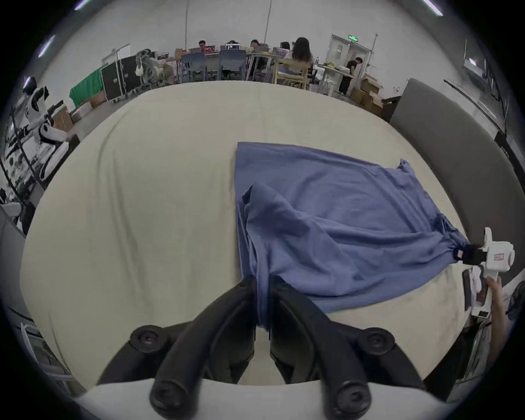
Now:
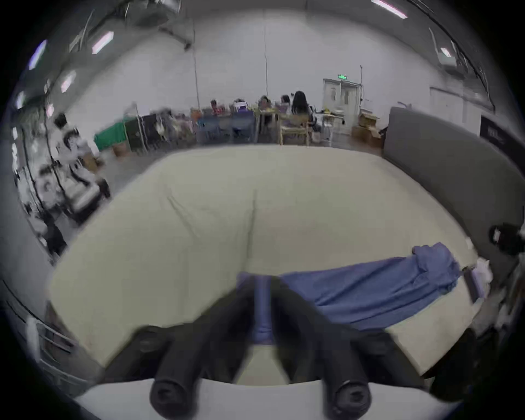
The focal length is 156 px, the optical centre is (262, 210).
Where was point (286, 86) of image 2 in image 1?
[288, 34]
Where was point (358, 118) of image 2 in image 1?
[361, 82]
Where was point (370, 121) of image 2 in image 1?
[373, 87]
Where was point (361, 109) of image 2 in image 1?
[366, 74]
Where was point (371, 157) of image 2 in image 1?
[378, 119]
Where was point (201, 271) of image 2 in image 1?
[154, 260]
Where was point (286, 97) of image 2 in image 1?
[286, 44]
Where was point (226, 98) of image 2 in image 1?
[217, 40]
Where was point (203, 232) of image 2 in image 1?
[160, 186]
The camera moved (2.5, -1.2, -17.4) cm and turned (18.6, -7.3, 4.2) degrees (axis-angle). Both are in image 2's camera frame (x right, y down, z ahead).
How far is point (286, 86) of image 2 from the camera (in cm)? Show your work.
Match in image 1: (288, 34)
Lens distortion: too large to triangulate
Depth ≈ 438.4 cm
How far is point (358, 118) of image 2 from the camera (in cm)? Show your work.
Match in image 1: (361, 82)
Lens distortion: too large to triangulate
Depth ≈ 473.5 cm
